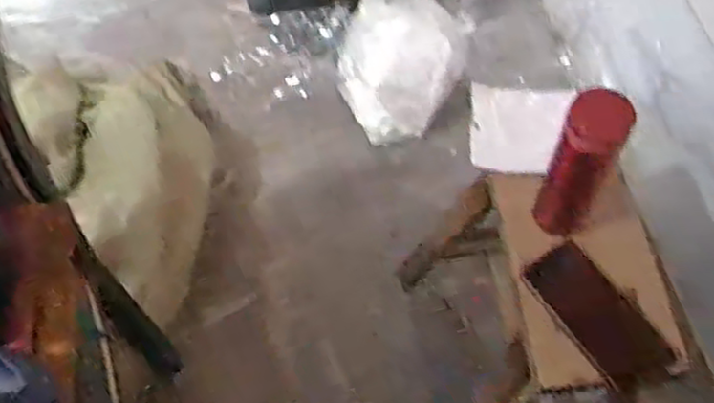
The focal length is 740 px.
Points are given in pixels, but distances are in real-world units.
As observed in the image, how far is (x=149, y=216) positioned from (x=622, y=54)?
850 millimetres

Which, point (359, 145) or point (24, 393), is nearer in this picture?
point (24, 393)

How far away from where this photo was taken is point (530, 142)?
0.876m

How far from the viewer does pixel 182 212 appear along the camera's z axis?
1170 millimetres

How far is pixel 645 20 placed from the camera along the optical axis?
1.204 metres

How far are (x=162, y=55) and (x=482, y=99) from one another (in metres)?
0.881

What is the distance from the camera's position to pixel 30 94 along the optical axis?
119.2cm

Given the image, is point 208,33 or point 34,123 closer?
point 34,123

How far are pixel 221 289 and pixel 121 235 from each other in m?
0.185

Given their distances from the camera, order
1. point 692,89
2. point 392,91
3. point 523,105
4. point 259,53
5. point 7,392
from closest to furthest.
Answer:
point 7,392
point 523,105
point 692,89
point 392,91
point 259,53

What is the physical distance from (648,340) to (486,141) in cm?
27.7

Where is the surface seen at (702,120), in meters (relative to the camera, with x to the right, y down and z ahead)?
(0.502, -0.118, 1.068)

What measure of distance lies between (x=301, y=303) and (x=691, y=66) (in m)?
0.731

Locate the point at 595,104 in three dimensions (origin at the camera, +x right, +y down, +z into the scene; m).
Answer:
(0.220, -0.089, 0.676)

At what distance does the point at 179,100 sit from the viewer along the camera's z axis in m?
1.334

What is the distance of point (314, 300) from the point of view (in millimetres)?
1284

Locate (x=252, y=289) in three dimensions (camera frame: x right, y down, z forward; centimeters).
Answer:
(-17.3, 14.6, 123.0)

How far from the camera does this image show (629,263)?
0.760 meters

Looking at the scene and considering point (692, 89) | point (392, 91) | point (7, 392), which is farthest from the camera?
point (392, 91)

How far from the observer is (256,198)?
131.2cm

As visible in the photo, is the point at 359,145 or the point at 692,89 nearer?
the point at 692,89

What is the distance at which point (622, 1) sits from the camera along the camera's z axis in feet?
4.099
